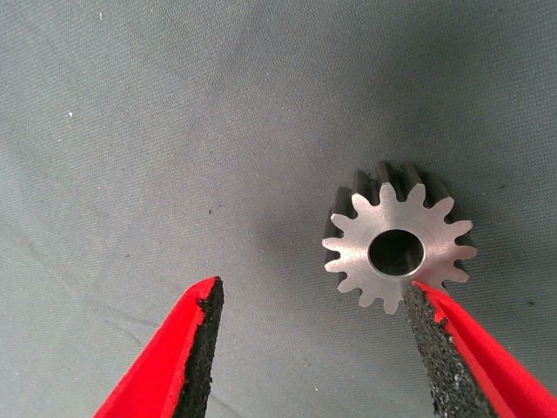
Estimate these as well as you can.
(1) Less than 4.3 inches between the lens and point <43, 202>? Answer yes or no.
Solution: no
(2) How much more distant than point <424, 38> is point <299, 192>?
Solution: by 0.9 inches
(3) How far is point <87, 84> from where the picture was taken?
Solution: It's about 4.7 inches away.
